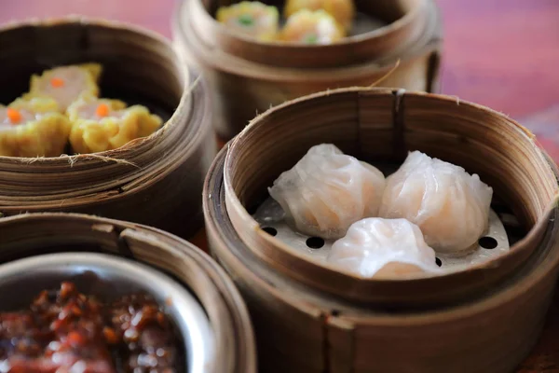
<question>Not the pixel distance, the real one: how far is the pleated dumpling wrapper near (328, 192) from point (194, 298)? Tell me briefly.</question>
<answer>Approximately 0.079 m.</answer>
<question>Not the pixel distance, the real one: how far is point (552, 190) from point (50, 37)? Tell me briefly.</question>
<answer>Approximately 0.252 m.</answer>
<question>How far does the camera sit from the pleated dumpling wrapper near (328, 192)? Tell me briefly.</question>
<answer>Depth: 0.377 m.</answer>
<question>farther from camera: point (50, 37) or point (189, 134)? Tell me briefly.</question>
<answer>Point (50, 37) sits farther back.</answer>
